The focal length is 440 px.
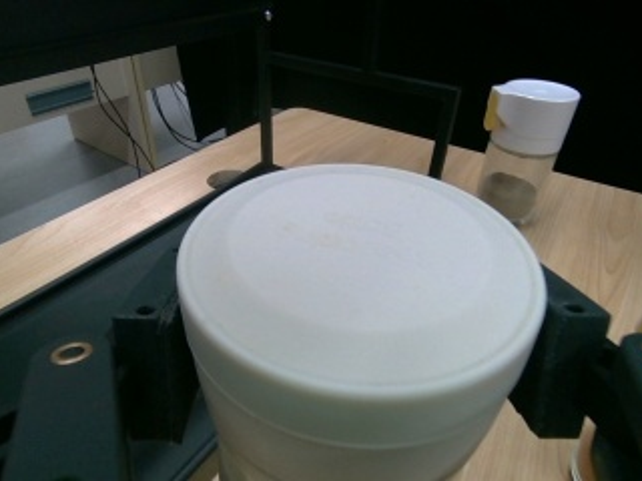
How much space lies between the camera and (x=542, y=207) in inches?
18.85

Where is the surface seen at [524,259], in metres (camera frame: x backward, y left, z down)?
(-0.076, -0.035, 0.003)

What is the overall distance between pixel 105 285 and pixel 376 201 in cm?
30.3

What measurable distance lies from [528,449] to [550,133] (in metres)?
0.257

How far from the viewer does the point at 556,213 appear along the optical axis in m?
0.470

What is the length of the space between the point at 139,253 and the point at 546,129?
0.362 m

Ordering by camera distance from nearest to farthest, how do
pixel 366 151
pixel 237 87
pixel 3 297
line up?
pixel 3 297, pixel 366 151, pixel 237 87

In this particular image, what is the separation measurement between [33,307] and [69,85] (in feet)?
4.516

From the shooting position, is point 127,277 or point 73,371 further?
point 127,277

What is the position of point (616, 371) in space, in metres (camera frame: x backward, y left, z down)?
(-0.068, -0.044, 0.020)

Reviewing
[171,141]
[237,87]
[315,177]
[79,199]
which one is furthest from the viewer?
[171,141]

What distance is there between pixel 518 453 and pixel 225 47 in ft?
4.313

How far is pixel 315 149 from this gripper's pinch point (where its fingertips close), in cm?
47.4

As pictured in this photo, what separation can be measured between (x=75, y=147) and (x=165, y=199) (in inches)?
76.82

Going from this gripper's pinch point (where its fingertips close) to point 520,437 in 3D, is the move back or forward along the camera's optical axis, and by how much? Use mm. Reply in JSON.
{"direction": "forward", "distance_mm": 143}

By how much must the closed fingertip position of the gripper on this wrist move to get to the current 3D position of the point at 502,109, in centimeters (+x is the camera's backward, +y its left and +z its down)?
(-28.7, -16.0, -12.6)

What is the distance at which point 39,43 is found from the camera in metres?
0.242

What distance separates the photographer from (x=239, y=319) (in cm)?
6.1

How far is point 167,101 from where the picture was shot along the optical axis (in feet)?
6.554

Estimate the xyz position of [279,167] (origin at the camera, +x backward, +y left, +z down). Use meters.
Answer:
(-0.504, 0.048, -0.085)

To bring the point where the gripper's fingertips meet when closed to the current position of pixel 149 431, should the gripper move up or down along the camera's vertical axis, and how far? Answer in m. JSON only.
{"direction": "down", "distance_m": 0.026}

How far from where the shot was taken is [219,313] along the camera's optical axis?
62 mm

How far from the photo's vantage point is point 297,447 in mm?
60

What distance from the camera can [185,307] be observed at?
0.064 meters

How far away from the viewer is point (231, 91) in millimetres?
1391

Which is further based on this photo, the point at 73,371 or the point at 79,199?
the point at 79,199

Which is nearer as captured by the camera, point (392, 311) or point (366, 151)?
point (392, 311)
